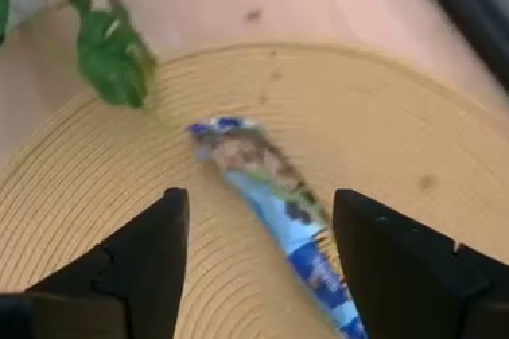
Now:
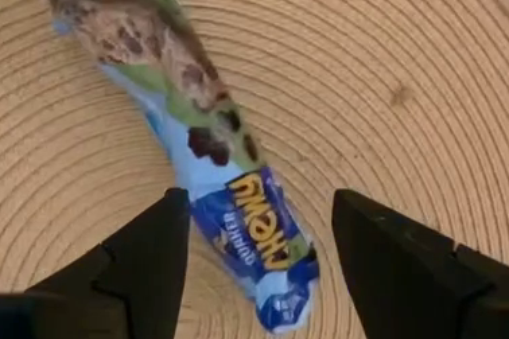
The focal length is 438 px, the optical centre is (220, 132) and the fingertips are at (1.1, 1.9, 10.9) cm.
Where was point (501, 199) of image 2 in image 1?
out of view
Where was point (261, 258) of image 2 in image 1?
[342, 287]
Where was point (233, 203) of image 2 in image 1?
[318, 251]
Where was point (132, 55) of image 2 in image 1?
[247, 163]
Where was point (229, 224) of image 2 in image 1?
[317, 265]
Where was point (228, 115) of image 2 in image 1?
[307, 194]
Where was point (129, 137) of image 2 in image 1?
[243, 224]
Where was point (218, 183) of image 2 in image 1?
[306, 237]
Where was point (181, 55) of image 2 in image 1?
[274, 161]
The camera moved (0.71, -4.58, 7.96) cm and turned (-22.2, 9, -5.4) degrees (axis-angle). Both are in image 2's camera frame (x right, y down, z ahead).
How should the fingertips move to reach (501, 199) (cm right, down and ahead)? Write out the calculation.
Match in image 1: out of view, so can't triangulate
Depth ≈ 17.7 cm
Right of the camera ≈ 11.5 cm
Down from the camera ≈ 2.8 cm
From the fingertips = (right, down, depth) - fingertips = (11.5, 2.8, 17.7) - (1.1, 1.9, 10.9) = (10.4, 0.9, 6.8) cm
Between the fingers? no
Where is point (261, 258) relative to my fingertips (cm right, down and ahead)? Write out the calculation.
Match in image 1: (342, 287)
Lens distortion: small
With the camera's turn undone = (342, 287) rotated by (22.2, -9, 5.4) degrees = (259, 116)
Shift in y = 116 - 258 = -142 px
Pixels from centre = 116 - 132 = -16 px
Depth = (focal length · move down - pixels from centre · move ahead) / shift = (438 · (-4.58) - (-16) · 7.96) / (-142) = (-2006.04 - (-127.36)) / (-142) = -1878.68 / (-142) = 13.2 cm
Right of the camera = (x - centre x) · depth / focal length = (261 - 220) · 13.2 / 438 = 1.2 cm
Down from the camera = (y - centre y) · depth / focal length = (258 - 132) · 13.2 / 438 = 3.8 cm
From the fingertips = (right, down, depth) - fingertips = (1.2, 3.8, 13.2) - (1.1, 1.9, 10.9) = (0.1, 1.9, 2.3) cm
Between the fingers? no
